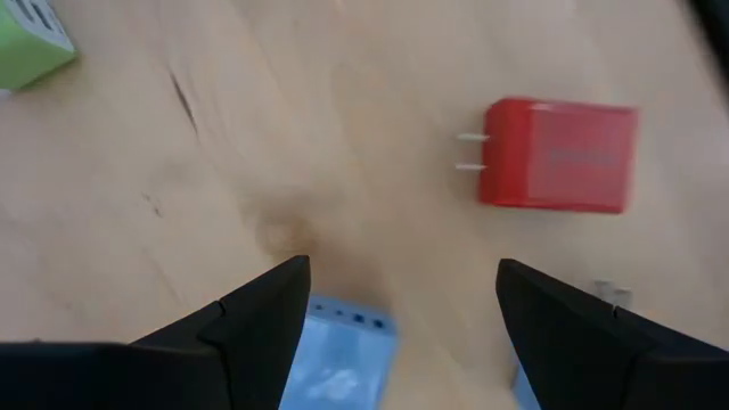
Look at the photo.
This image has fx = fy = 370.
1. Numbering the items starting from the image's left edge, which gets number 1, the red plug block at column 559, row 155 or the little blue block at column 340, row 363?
The little blue block.
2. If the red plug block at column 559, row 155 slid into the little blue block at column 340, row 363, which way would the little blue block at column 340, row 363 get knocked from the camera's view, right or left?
Left.
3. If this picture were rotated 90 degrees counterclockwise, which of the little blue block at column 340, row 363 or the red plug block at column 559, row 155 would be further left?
The red plug block.
